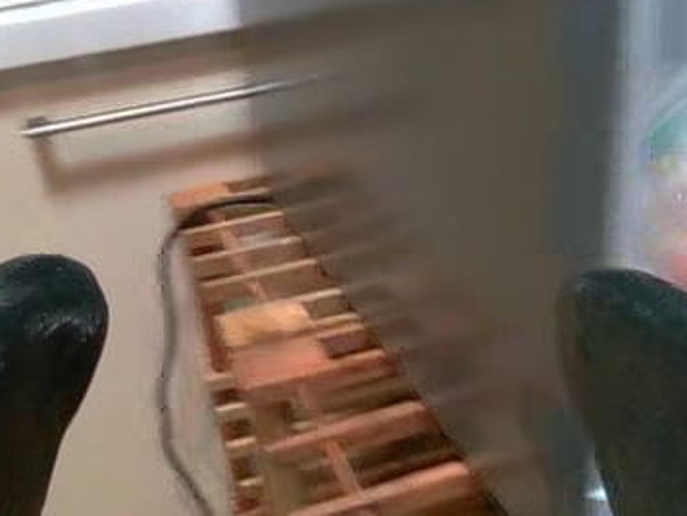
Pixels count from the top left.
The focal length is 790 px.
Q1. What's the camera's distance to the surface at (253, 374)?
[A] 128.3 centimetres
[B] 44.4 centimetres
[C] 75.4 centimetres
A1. [B]

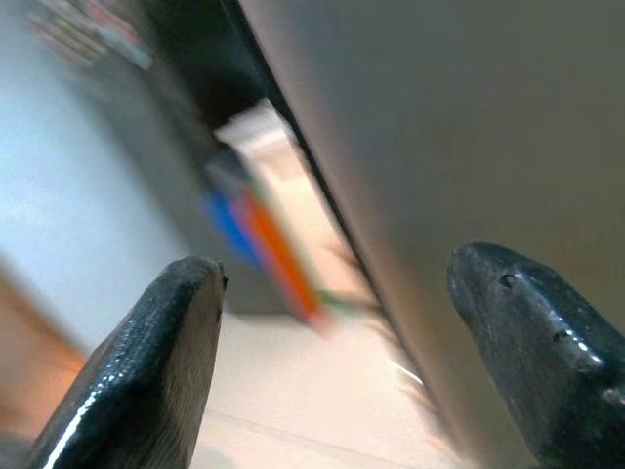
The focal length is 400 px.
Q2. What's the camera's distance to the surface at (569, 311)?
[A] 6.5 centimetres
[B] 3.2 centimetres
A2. [A]

